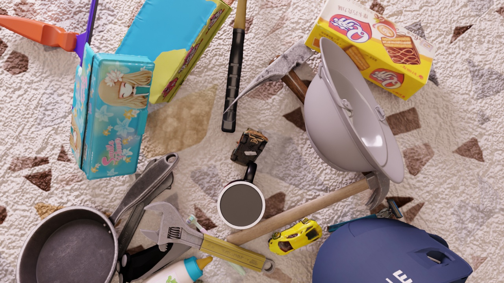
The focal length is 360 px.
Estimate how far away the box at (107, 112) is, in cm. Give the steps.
Edges: (116, 53), (98, 178)
Physical size ≈ 22.6 cm
Size in the image = √((116 - 98)² + (178 - 53)²) = 126 px
Distance = focal length × physical size / size in the image = 360 × 22.6 / 126 = 64.6 cm
